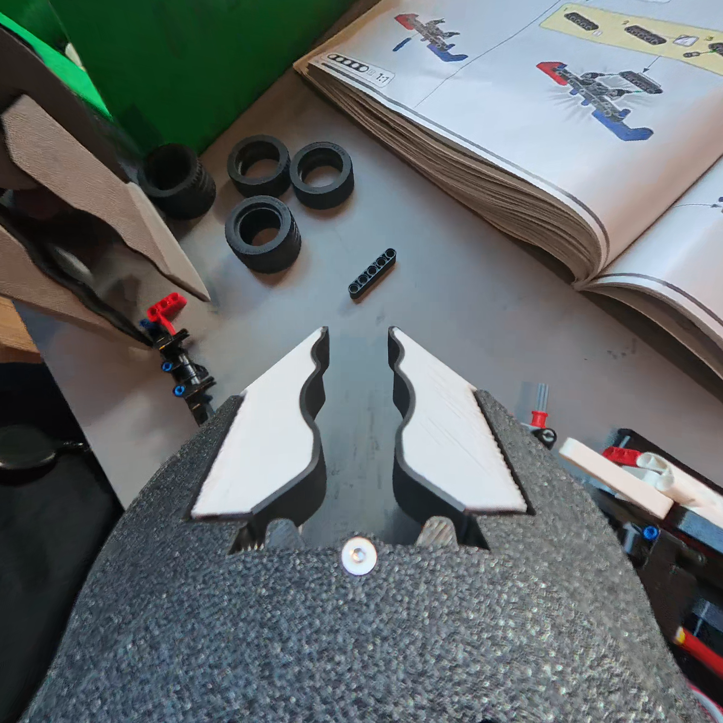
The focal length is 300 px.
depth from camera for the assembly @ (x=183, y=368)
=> 0.167 meters
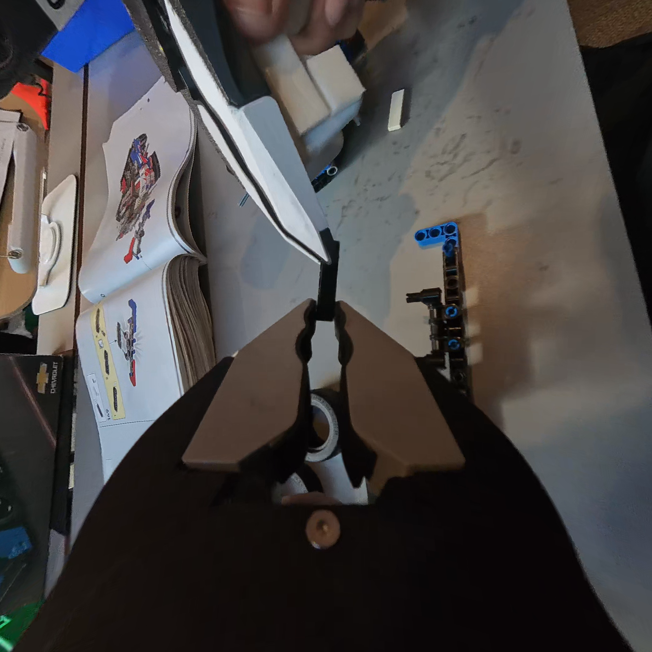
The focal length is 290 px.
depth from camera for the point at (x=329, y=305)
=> 0.137 meters
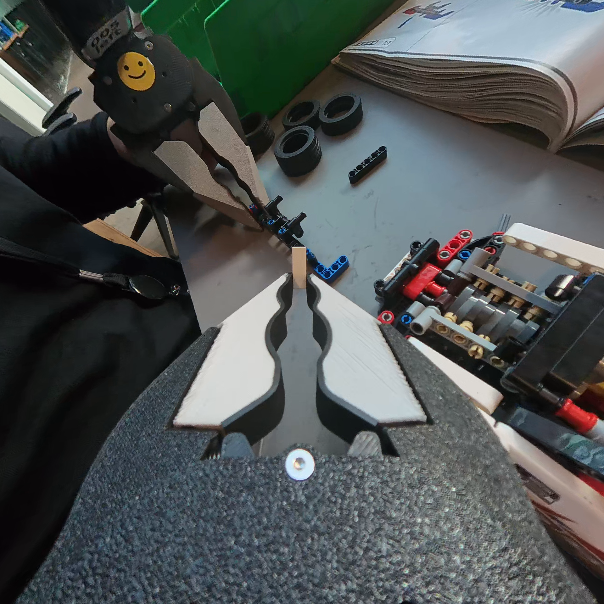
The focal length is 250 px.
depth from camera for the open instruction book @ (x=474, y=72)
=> 0.176 meters
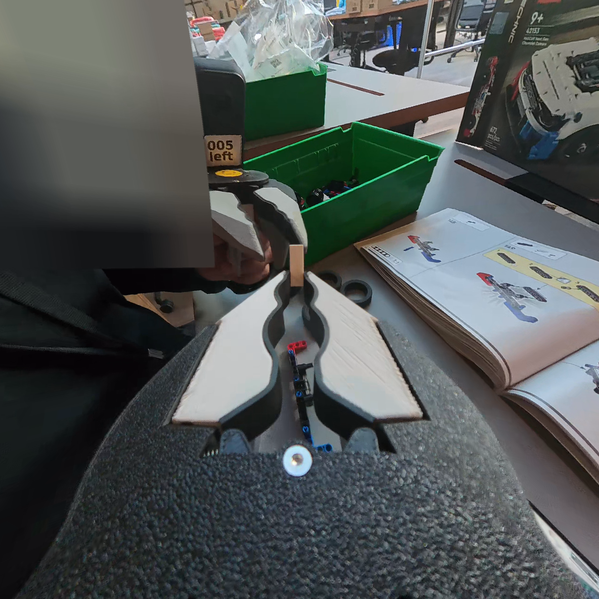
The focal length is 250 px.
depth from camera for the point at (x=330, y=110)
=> 0.664 meters
